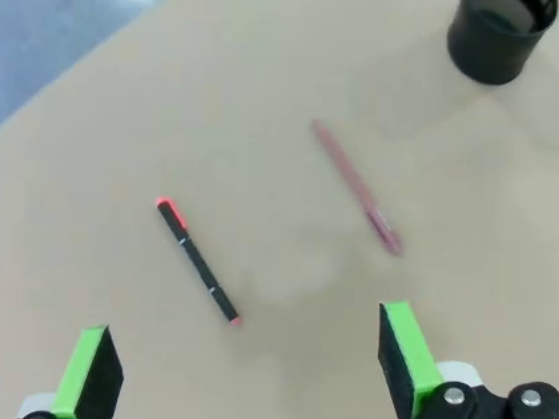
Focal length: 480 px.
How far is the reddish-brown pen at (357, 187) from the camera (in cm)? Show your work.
True size ≈ 14.3 cm
Opposite edges: (315, 120), (399, 254)
Size in pixels = √((399 − 315)² + (254 − 120)²) = 158 px
Distance = focal length × true size ÷ size in pixels = 480 × 14.3 ÷ 158 = 43.4 cm
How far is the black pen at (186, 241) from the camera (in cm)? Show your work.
True size ≈ 13.4 cm
Opposite edges: (160, 197), (235, 321)
Size in pixels = √((235 − 160)² + (321 − 197)²) = 145 px
Distance = focal length × true size ÷ size in pixels = 480 × 13.4 ÷ 145 = 44.4 cm
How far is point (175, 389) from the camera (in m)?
0.423
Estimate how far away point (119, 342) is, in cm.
44.4
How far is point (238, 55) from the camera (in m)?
0.470
